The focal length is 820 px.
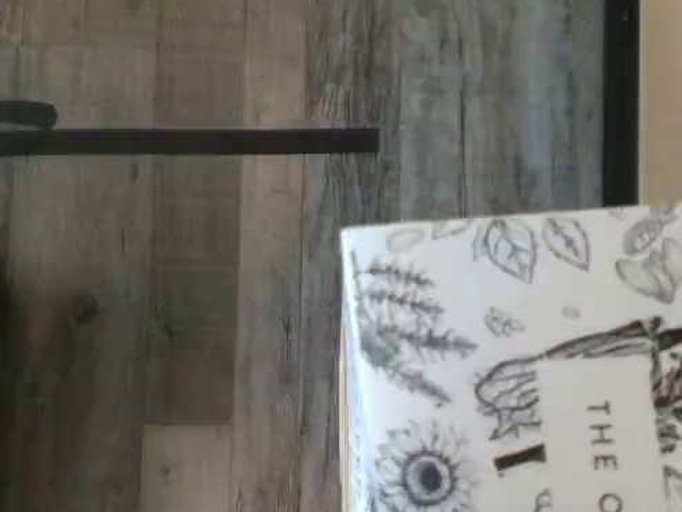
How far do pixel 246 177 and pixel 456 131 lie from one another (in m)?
0.161

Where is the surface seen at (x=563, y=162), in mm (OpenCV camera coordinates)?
(167, -70, 621)

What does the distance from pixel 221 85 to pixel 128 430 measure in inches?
10.24

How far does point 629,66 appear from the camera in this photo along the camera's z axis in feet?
1.906

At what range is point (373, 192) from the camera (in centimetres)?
61.4

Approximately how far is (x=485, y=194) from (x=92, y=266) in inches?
11.57

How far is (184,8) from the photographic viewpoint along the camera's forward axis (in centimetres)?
62.3

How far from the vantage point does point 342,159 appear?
0.616 m

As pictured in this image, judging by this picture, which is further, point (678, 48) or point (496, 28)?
point (496, 28)

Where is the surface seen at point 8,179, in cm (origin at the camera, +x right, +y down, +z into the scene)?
(-24.3, -5.6, 60.8)

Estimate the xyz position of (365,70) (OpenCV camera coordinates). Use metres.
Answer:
(0.019, -0.140, 0.622)

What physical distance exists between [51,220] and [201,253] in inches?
4.37

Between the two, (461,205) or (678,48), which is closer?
(678,48)

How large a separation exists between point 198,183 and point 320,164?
92 millimetres

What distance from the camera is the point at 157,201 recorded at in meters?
0.610

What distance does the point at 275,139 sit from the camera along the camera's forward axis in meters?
0.616

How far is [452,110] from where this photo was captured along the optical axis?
0.621 metres

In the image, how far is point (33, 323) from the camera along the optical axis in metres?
0.600

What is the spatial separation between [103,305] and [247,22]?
0.773 feet

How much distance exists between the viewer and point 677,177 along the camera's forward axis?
0.546 m
